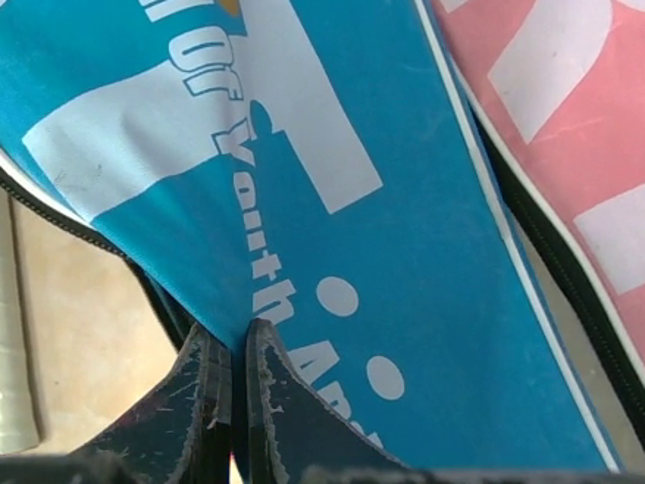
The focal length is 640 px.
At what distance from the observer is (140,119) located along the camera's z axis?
0.144m

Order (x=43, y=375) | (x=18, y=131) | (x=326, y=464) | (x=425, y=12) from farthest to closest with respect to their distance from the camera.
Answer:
(x=43, y=375) > (x=425, y=12) > (x=18, y=131) > (x=326, y=464)

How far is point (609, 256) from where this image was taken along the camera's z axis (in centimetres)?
20.9

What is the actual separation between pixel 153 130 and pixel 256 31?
0.216ft

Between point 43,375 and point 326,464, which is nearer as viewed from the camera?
point 326,464

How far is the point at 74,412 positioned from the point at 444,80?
25.1 cm

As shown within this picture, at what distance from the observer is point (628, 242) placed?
206mm

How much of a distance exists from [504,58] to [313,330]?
0.413 feet

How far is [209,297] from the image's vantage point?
133 mm

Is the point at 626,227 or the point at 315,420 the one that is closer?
the point at 315,420

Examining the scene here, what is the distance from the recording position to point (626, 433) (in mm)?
207

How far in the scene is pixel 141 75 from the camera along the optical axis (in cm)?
14.9

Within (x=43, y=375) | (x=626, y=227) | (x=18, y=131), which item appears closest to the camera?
(x=18, y=131)

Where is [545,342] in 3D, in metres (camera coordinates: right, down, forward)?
(0.069, 0.031, 0.206)

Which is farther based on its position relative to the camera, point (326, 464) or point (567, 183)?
point (567, 183)

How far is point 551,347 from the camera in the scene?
205mm

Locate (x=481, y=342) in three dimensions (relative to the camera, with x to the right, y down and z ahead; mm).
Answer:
(47, 30, 197)

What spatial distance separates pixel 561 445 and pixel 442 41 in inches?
5.43

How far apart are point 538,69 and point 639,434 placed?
0.121 m

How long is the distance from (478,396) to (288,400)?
109mm

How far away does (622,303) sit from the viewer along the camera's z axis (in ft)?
0.678

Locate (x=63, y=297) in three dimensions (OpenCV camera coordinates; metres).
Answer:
(-0.142, 0.031, 0.335)

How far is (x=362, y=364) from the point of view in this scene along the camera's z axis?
0.173m
